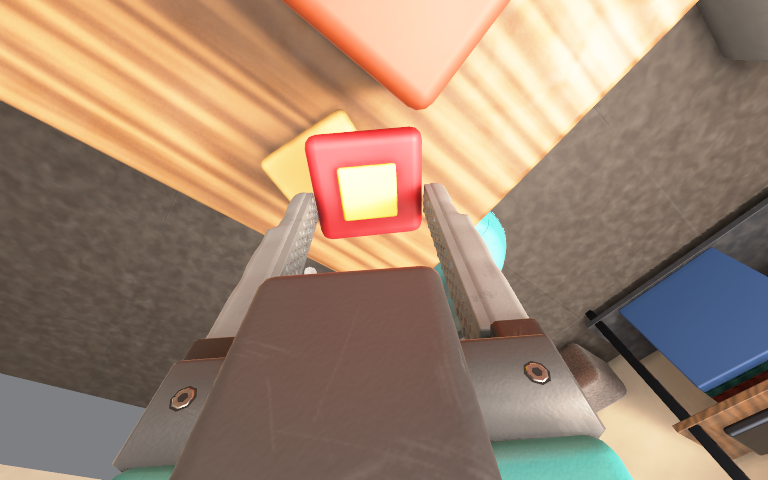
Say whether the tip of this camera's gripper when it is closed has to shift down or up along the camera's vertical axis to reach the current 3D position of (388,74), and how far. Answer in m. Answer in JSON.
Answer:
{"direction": "up", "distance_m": 0.044}

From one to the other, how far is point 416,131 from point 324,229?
0.073 m

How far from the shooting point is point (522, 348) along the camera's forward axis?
61mm

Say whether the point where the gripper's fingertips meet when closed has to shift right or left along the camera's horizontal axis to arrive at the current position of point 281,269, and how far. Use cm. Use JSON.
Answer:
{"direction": "left", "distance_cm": 2.8}

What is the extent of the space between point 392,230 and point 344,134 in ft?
0.194

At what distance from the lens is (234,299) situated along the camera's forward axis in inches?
3.68

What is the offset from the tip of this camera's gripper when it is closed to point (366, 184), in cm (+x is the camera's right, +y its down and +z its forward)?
(-0.1, -0.7, -1.4)

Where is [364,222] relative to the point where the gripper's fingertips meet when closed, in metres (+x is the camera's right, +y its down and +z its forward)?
(-0.003, 0.012, 0.002)

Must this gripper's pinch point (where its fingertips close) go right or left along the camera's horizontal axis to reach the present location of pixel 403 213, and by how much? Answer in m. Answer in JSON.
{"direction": "right", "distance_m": 0.019}

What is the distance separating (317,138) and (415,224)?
0.231 feet

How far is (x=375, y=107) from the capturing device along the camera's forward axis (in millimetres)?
226

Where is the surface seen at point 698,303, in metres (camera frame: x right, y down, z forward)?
(1.234, 0.249, 1.168)

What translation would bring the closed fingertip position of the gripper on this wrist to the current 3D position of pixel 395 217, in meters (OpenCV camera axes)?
(0.015, 0.009, 0.002)

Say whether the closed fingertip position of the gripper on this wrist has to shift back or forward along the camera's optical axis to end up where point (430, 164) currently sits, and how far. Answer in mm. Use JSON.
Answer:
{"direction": "forward", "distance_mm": 86}

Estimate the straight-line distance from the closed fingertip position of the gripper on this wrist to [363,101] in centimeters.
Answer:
10.0

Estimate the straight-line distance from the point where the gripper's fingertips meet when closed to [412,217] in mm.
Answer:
26

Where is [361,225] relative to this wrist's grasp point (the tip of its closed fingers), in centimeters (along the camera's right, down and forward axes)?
(-0.5, 1.3, 0.2)

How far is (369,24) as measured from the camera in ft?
0.354

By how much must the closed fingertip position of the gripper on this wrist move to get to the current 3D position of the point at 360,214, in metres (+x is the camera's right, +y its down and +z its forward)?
(-0.005, 0.008, -0.006)

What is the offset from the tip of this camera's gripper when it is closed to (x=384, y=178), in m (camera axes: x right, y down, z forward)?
(0.008, -0.010, -0.015)
